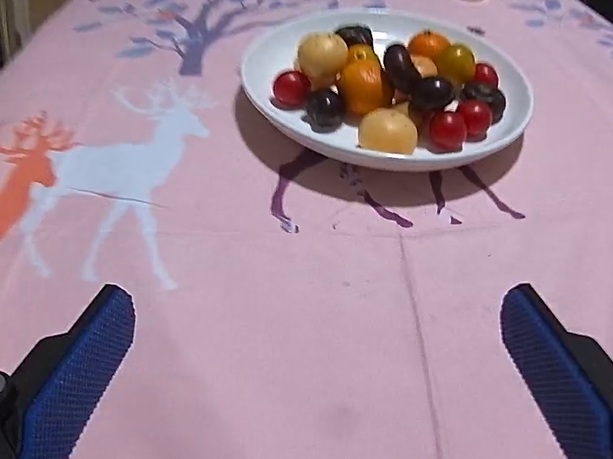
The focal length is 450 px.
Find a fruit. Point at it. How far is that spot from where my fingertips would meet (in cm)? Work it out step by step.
Where the fingertips would meet: pixel (315, 282), depth ≈ 13.1 cm
Fruit: pixel (386, 130), depth ≈ 30.8 cm
Ahead = object depth - fingertip depth = 30.8 - 13.1 = 17.7 cm
Right of the fingertips ≈ 4.9 cm
Down from the fingertips ≈ -5.9 cm
Straight-line distance = √(ahead² + right² + down²) = √(17.7² + 4.9² + (-5.9)²) = 19.3 cm
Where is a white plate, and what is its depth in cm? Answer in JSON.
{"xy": [271, 53], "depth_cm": 42.3}
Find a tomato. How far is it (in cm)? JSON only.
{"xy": [476, 114], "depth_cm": 33.9}
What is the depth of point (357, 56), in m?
0.368
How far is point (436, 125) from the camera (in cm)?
32.9
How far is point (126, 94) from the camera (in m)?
0.405
